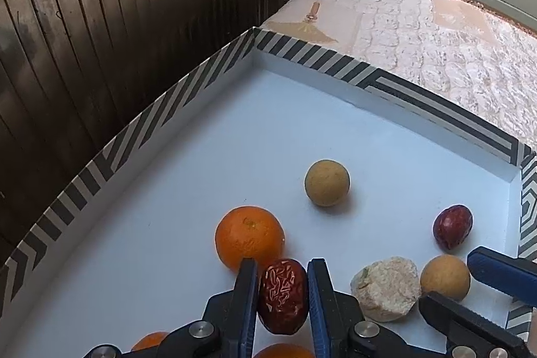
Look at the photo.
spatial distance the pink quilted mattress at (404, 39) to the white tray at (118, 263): 33.5 centimeters
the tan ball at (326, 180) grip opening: 2.4 centimeters
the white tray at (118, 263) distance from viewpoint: 15.1 centimeters
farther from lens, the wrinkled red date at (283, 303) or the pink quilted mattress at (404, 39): the pink quilted mattress
